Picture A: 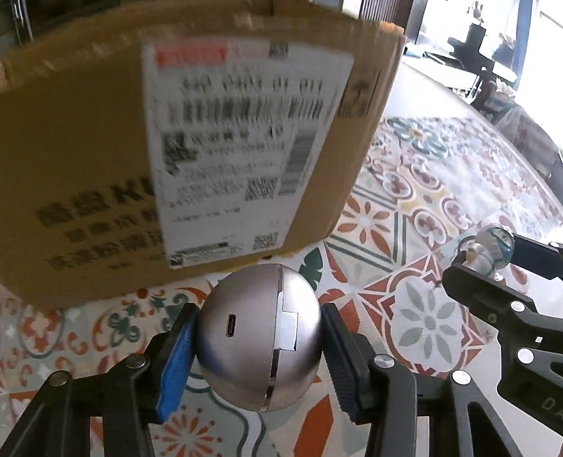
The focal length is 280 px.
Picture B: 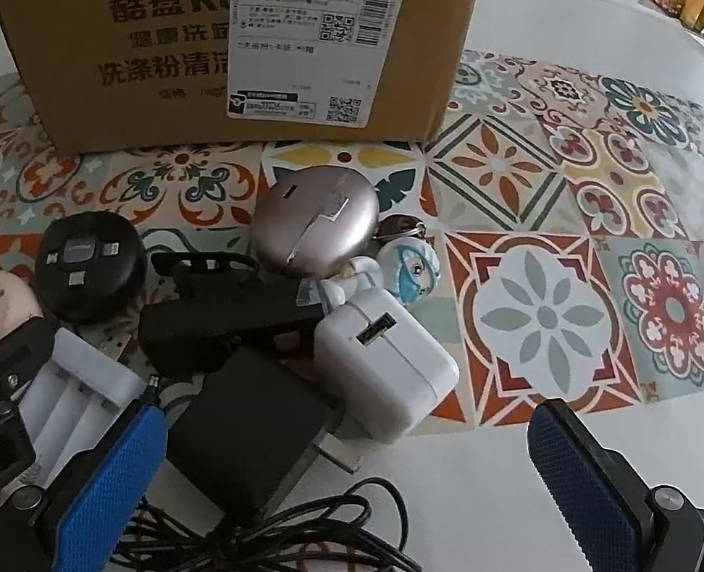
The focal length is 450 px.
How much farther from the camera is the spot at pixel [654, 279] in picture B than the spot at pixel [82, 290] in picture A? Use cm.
7.9 centimeters
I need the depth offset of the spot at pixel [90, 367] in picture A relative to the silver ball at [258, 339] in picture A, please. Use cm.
approximately 3.6 centimeters
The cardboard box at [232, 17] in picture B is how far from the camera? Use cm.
approximately 16.5 centimeters
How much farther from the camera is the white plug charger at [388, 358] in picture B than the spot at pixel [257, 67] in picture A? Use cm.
5.4 centimeters
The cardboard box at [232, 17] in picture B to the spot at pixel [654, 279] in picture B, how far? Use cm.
approximately 26.1 centimeters
